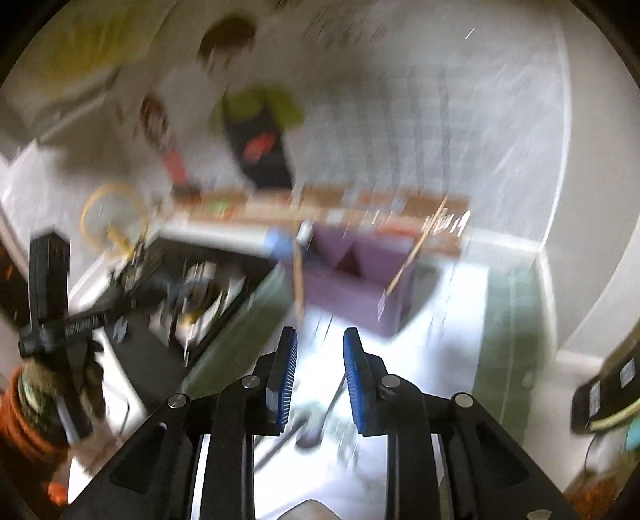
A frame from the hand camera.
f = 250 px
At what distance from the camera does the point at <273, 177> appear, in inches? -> 19.0 in
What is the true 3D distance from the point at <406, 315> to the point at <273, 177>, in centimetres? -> 37.3 cm
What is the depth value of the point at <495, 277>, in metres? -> 0.336 m
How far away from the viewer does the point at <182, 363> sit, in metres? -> 0.360 m
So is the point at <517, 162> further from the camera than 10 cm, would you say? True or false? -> true
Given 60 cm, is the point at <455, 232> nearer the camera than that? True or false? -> true
